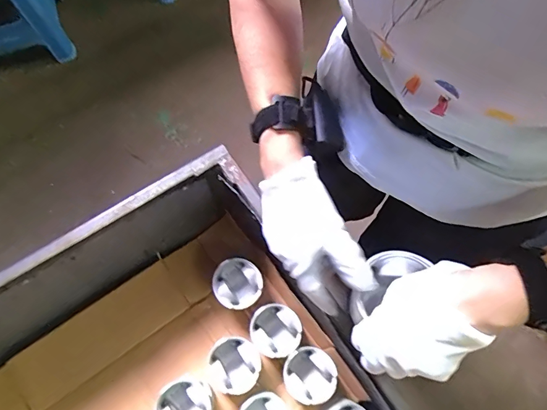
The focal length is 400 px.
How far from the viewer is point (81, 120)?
145.5 centimetres

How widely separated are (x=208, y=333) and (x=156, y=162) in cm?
76.4

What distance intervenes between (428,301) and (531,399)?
112.9cm

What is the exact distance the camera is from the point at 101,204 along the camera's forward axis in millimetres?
1396

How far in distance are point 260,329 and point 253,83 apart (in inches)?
18.78

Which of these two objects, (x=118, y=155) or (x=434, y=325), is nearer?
(x=434, y=325)

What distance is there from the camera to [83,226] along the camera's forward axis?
0.589 m

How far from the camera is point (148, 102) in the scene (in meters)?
1.639

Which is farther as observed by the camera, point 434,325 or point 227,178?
point 227,178

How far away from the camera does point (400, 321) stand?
1.183 ft

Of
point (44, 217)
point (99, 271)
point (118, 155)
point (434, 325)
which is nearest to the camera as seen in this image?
point (434, 325)

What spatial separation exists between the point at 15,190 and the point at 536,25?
1433mm

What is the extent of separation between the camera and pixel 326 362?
0.709 metres

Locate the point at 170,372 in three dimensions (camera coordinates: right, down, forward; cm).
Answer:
(-19.5, 32.0, 75.6)

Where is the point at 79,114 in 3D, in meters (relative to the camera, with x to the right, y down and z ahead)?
(-0.718, -0.335, 1.470)

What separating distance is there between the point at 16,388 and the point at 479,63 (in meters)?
0.875

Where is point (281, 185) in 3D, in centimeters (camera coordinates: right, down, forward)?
(0.8, -2.0, 40.1)

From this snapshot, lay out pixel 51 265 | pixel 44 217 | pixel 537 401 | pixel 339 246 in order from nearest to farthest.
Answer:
pixel 339 246 < pixel 51 265 < pixel 537 401 < pixel 44 217

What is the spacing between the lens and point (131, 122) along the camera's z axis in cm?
155.0

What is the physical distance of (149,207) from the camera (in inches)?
24.51

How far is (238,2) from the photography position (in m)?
0.408

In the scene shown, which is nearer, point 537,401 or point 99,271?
point 99,271

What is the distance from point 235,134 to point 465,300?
1.179m
